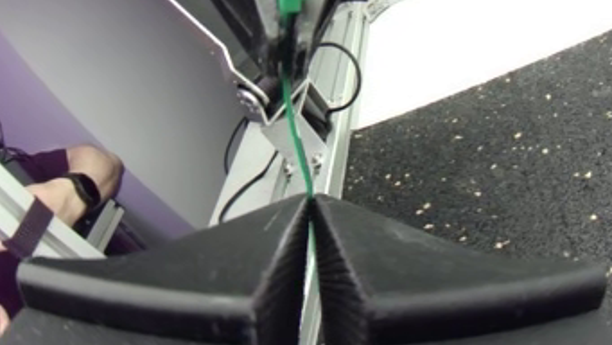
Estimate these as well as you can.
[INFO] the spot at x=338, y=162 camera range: 45.6 cm
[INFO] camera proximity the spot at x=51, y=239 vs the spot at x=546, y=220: the spot at x=51, y=239
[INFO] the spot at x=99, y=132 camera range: 138.1 cm
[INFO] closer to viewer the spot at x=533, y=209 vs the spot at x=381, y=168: the spot at x=533, y=209
